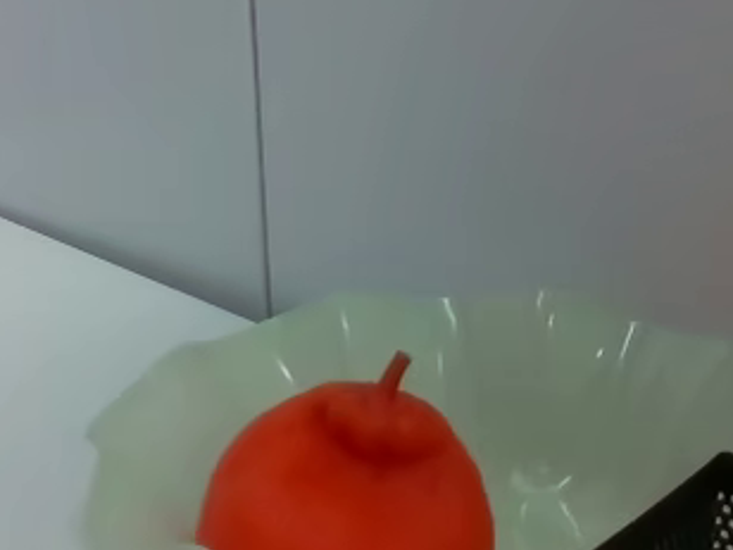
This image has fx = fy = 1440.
Question: distance camera the spot at pixel (586, 170)
In cm, please. A rough figure will do.
Answer: 51

Question: Find the distance between the spot at pixel (110, 422) and the camera. In cm, please. A rough figure will do.
Answer: 44

Question: Please report the distance between the lens and the spot at pixel (631, 396). In cm, please. A rough figure will do.
Answer: 48

